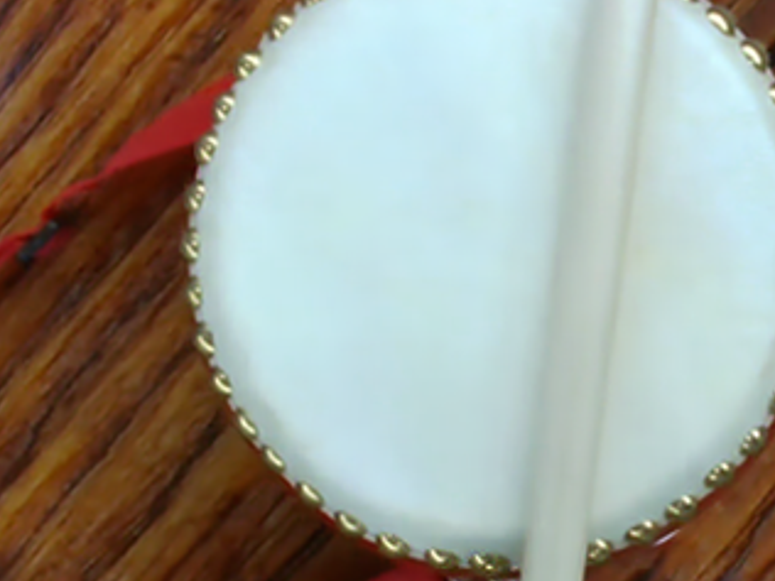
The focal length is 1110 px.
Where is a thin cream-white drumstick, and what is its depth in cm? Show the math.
Position in the image: (619, 18)
Opposite edges: (556, 281), (617, 289)
Size in pixels = sqrt((617 - 556)^2 + (289 - 281)^2) = 62 px
True size ≈ 1.5 cm
Distance from the camera = focal length * true size / size in pixels = 1110 * 1.5 / 62 = 26.9 cm
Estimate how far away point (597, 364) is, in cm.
27.2
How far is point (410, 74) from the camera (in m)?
0.28
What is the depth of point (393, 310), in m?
0.28
